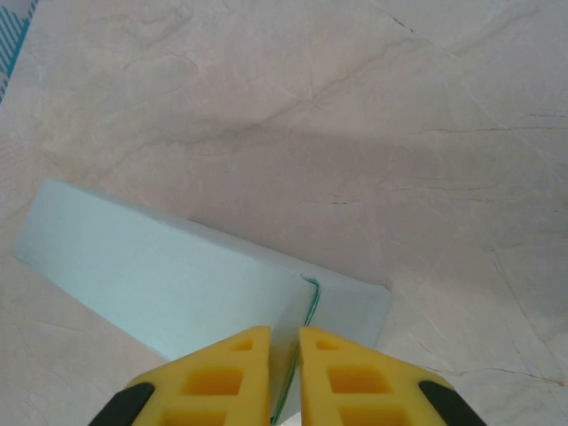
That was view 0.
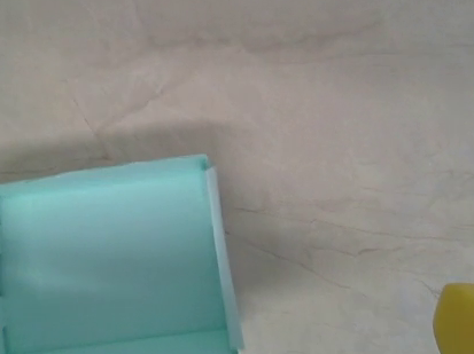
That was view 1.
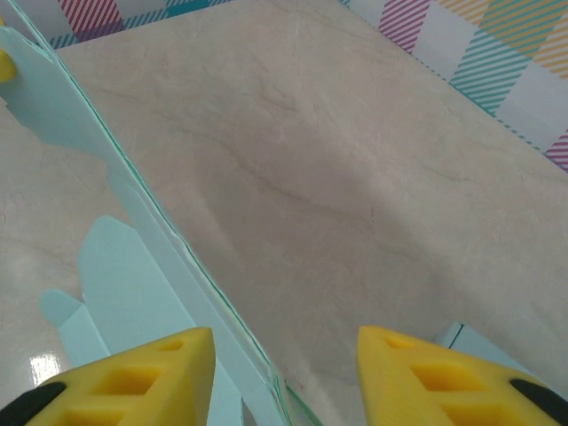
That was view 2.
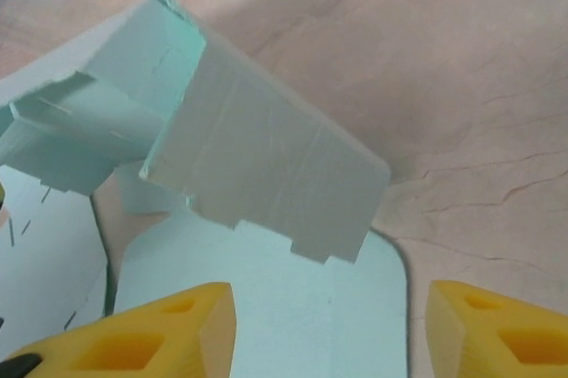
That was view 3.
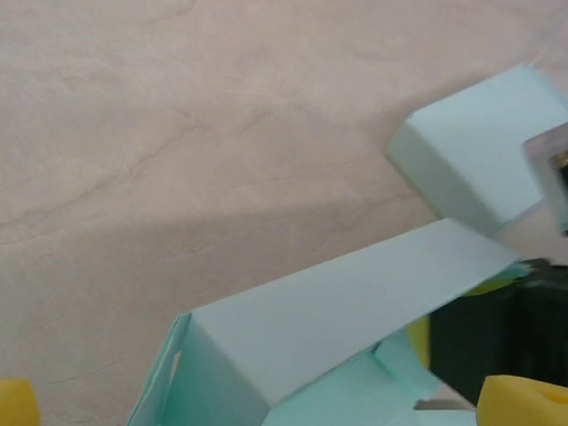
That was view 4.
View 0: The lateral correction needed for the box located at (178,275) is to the left.
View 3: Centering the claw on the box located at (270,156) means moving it 18 millimetres to the left and 5 millimetres up.
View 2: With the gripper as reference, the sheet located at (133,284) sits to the left.
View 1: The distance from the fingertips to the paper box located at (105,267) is 205 millimetres.
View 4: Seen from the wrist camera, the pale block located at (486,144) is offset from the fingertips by 172 millimetres to the right.
